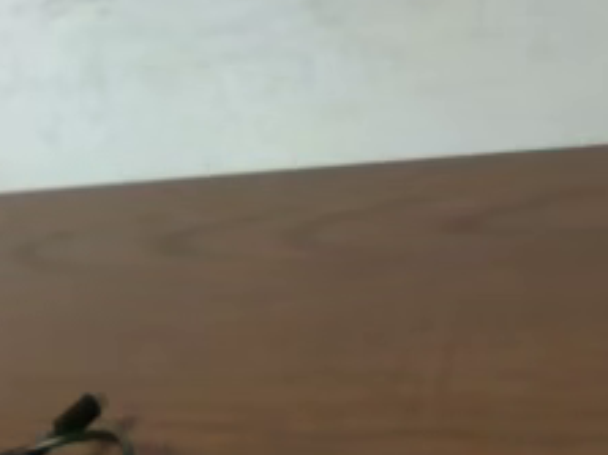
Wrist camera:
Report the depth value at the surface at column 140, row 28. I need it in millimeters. 638 millimeters.
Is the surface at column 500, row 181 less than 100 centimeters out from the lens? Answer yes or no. Yes.
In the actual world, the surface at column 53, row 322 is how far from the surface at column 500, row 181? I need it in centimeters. 28.0 centimeters.
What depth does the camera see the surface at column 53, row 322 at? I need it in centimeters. 53.5 centimeters.
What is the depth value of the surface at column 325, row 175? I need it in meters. 0.633 meters.
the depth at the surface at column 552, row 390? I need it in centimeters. 36.6 centimeters.
